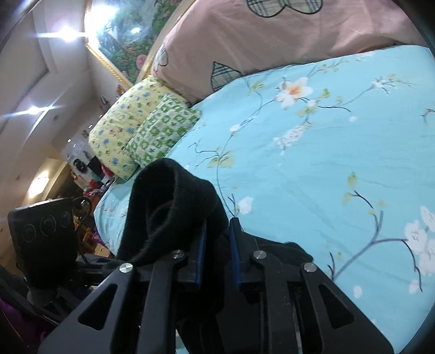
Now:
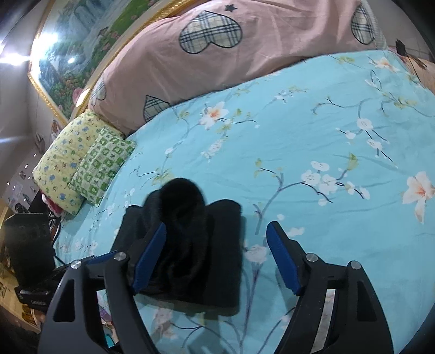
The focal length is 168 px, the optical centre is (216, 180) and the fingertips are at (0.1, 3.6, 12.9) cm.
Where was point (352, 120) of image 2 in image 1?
out of view
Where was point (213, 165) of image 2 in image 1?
[287, 162]
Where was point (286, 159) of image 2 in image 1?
[392, 189]
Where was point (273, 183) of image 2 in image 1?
[367, 226]
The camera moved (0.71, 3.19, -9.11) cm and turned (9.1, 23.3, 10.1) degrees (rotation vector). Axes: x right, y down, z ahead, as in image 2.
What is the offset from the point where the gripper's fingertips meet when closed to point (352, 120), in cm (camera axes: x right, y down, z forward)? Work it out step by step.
Match in image 1: out of view, so can't triangulate
Depth by eye ≈ 18.7 cm
Right of the camera ≈ 21.7 cm
Down from the camera ≈ -9.5 cm
From the fingertips = (right, down, depth) - fingertips = (21.7, -9.5, 18.7) - (0.1, 3.6, 12.9) = (21.6, -13.1, 5.8) cm
Is that point where the fingertips would close? no
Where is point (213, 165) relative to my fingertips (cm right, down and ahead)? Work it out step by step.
Match in image 1: (287, 162)
Lens distortion: too large to triangulate
Depth by eye ≈ 33.6 cm
Right of the camera = (x - centre x) * depth / focal length = (213 - 216) * 33.6 / 168 = -0.6 cm
Down from the camera = (y - centre y) * depth / focal length = (165 - 180) * 33.6 / 168 = -3.0 cm
From the fingertips = (right, down, depth) - fingertips = (-0.6, -3.0, 33.6) - (0.1, 3.6, 12.9) = (-0.7, -6.6, 20.7) cm
Is that point where the fingertips would close? no
